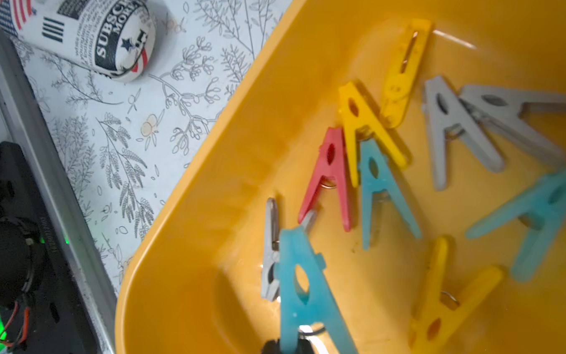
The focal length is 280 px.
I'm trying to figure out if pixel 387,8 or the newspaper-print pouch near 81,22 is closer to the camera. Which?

Pixel 387,8.

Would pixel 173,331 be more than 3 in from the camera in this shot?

Yes.

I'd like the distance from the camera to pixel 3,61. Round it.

0.28 m.

